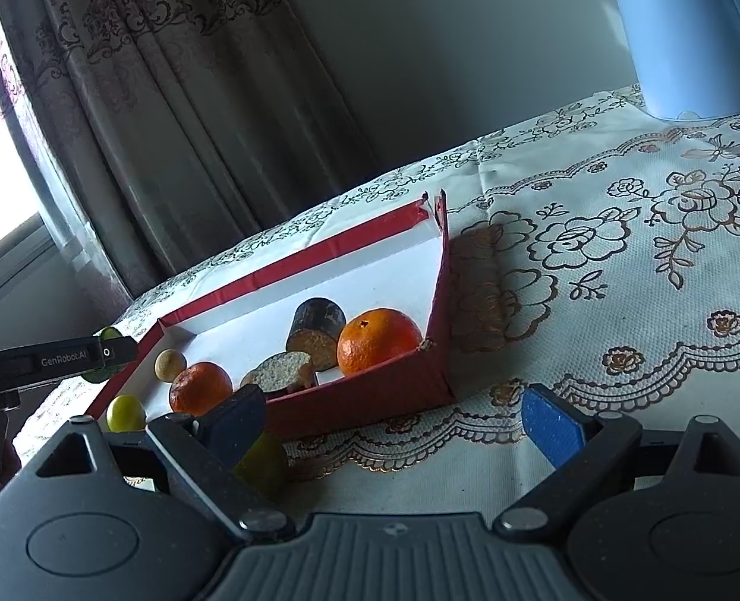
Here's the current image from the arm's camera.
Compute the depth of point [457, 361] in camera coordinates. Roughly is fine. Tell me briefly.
Maybe 22 centimetres.
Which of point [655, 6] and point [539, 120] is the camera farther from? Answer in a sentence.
Point [539, 120] is farther.
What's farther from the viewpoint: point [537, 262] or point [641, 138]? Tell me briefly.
Looks like point [641, 138].
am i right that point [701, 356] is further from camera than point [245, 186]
no
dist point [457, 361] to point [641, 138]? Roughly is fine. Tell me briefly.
Just about 29 centimetres.
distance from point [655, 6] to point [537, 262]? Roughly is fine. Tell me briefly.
approx 30 centimetres
